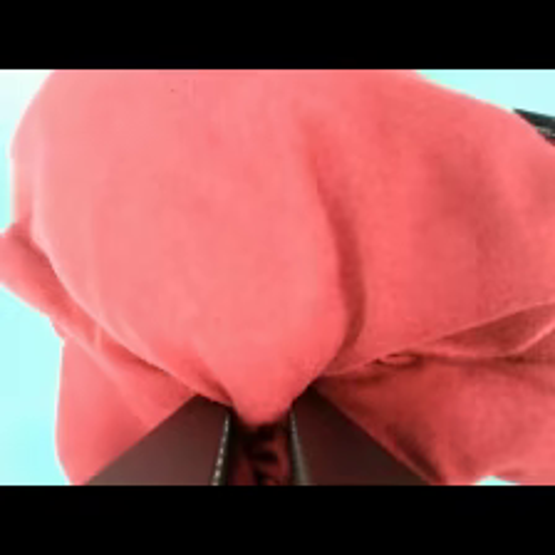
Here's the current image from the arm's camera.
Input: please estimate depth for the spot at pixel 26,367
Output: About 46.1 centimeters.
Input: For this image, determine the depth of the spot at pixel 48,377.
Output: Around 46.1 centimeters.
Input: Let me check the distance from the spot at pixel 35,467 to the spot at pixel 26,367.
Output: The distance is about 7.6 centimeters.
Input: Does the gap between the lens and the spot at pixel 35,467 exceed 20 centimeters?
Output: yep
